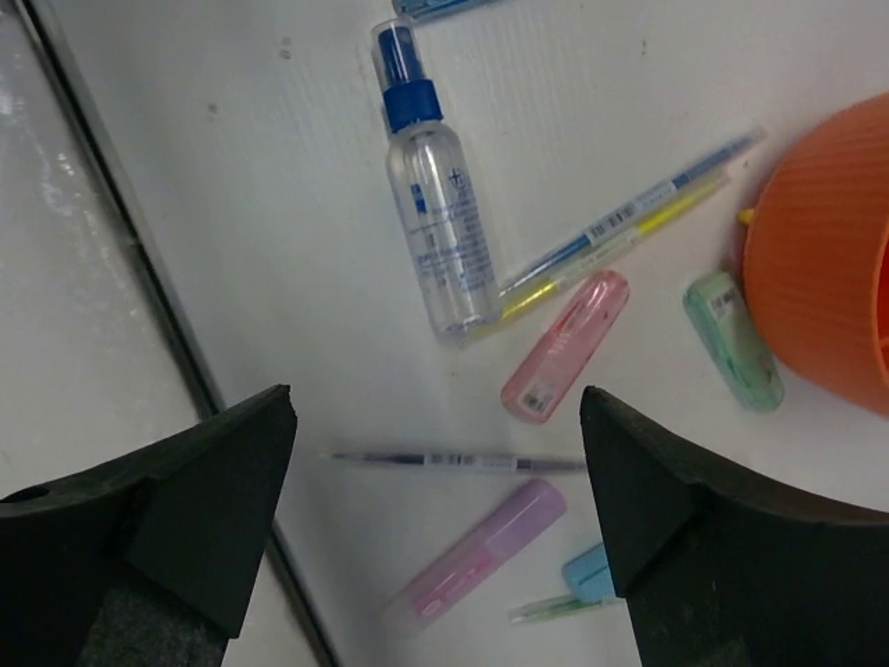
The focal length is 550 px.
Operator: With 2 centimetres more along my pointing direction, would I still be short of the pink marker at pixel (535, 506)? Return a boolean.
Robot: true
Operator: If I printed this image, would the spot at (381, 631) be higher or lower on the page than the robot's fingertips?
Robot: The spot at (381, 631) is lower in the image.
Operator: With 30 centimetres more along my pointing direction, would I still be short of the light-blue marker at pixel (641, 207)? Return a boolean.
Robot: false
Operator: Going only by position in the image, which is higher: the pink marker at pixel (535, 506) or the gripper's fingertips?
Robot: The gripper's fingertips are higher in the image.
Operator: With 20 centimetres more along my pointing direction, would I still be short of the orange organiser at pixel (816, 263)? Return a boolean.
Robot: false
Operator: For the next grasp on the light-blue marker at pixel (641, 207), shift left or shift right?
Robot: The answer is right.
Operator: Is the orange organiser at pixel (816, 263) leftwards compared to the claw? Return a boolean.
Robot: false
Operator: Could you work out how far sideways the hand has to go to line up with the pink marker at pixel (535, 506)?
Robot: 0.046 metres to the right, more or less.
